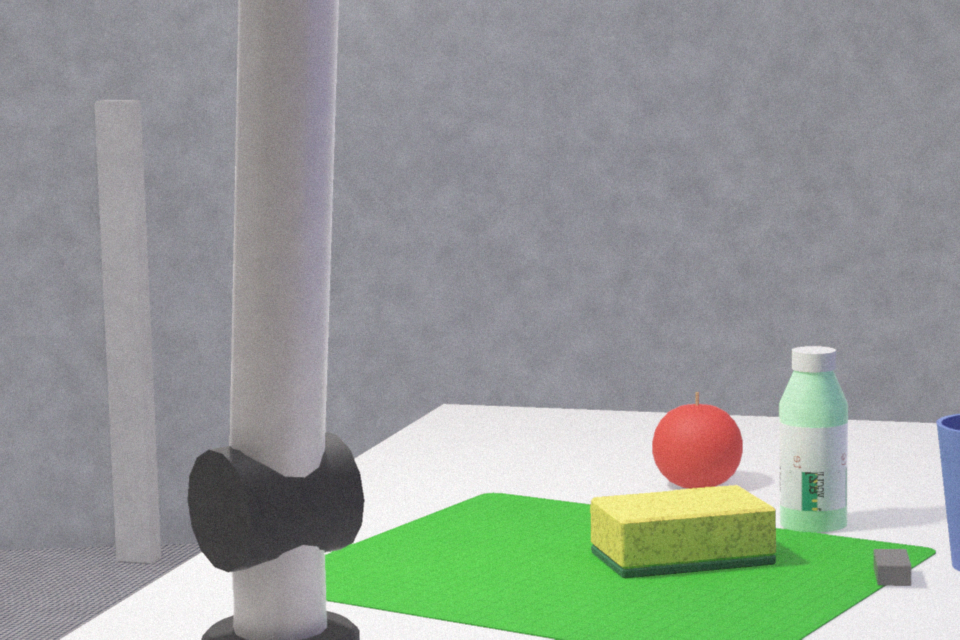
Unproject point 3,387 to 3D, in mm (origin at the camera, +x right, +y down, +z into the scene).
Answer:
(-1062, 150, 4829)

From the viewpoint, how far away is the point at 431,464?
1.75m

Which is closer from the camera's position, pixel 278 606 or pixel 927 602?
pixel 278 606

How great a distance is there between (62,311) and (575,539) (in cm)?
346.4

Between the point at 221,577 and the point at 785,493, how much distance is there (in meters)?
0.40

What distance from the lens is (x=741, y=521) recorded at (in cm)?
141.1

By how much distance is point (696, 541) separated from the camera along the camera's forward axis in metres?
1.41

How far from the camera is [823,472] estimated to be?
1.50 m

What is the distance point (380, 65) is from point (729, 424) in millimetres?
3234

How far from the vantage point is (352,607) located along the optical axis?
1350 millimetres

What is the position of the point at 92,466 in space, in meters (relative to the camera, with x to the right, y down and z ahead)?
(-0.871, 0.329, 4.868)

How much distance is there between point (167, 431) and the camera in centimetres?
486.6

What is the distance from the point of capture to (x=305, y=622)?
46.02 inches

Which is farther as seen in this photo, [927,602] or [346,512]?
[927,602]

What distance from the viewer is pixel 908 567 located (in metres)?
1.36

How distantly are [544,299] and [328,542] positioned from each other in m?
3.71

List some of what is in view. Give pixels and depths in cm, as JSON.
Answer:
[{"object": "sponge", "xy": [683, 531], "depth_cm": 140.1}, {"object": "block", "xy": [892, 567], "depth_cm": 136.5}]
